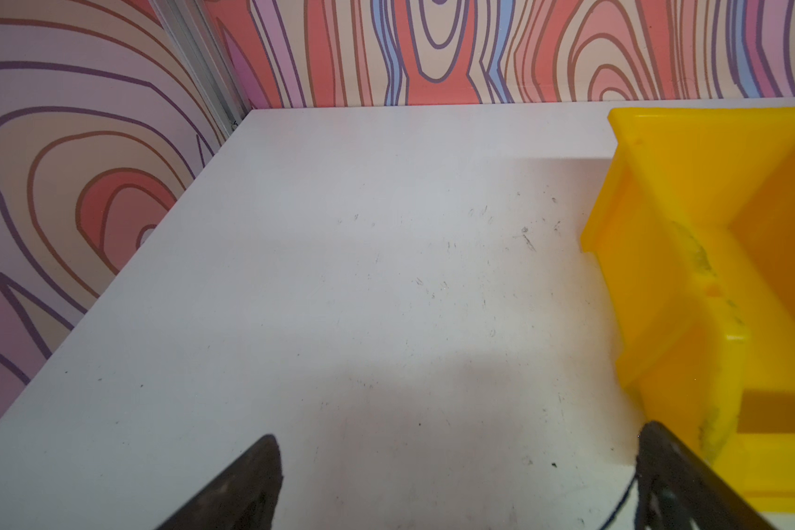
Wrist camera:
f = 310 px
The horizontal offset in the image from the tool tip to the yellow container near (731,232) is 21.5 cm to the right.
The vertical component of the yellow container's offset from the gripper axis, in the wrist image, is 1.3 cm up.
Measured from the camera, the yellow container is 22.4 cm away.
